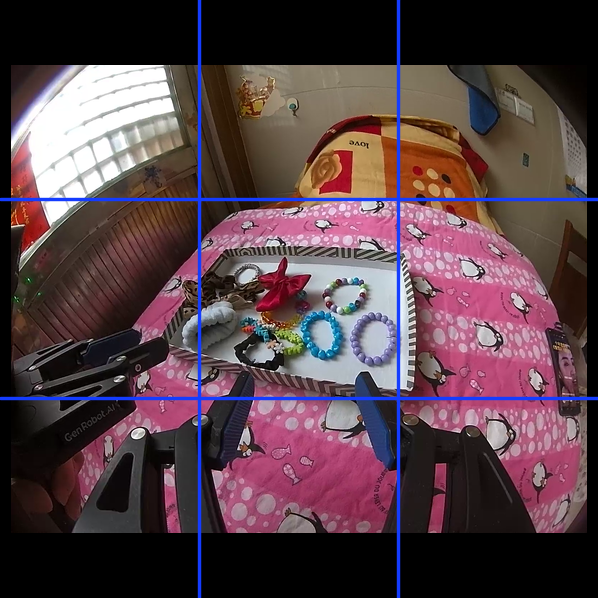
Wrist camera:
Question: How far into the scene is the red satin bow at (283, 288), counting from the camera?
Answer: That's 30.1 centimetres.

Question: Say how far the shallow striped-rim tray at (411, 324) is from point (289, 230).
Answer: 33.1 centimetres

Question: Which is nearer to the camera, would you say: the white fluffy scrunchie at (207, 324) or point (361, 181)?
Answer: Closer: the white fluffy scrunchie at (207, 324)

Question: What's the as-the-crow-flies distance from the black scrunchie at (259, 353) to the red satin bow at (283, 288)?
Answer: It comes to 9.3 centimetres.

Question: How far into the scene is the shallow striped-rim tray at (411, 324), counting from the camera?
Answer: Roughly 23.7 centimetres from the viewpoint.

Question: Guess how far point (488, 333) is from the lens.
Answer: About 23.5 centimetres from the camera.

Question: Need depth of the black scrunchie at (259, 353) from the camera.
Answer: I'd estimate 27.6 centimetres.

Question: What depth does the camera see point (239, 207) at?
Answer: I'd say 74.5 centimetres.

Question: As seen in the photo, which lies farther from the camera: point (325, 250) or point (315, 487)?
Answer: Point (325, 250) is farther.

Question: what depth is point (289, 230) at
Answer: Around 45.3 centimetres.

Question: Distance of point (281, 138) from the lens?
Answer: Estimated at 58.4 centimetres.

